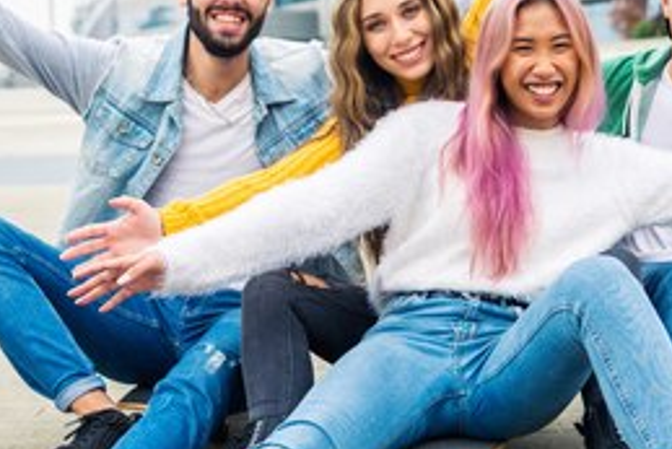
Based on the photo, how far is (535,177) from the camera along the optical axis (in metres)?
3.21

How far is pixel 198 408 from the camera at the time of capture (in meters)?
3.33

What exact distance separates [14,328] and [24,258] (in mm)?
213

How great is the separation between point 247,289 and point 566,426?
137 cm

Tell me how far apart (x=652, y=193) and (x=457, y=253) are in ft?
1.71

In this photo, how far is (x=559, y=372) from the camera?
2.92m

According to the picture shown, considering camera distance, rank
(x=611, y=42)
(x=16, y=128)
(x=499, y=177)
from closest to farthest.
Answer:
(x=499, y=177)
(x=16, y=128)
(x=611, y=42)

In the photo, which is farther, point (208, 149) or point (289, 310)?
point (208, 149)

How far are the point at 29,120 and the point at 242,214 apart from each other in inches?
1114

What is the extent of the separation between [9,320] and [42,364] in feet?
0.50

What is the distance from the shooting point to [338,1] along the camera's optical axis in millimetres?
3500

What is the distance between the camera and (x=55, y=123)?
28492 millimetres

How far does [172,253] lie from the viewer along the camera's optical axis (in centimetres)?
306

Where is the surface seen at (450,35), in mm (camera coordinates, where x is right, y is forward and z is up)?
(303, 3400, 502)

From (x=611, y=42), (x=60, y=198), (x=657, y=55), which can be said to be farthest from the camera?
(x=611, y=42)

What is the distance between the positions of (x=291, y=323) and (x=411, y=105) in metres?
0.64

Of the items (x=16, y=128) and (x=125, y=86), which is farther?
(x=16, y=128)

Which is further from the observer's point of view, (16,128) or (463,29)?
(16,128)

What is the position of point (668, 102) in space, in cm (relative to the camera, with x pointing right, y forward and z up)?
(100, 379, 37)

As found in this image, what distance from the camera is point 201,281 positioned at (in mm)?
3097

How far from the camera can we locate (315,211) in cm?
316

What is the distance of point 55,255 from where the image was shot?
381cm

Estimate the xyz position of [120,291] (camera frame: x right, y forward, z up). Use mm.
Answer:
(-507, 3127, -160)
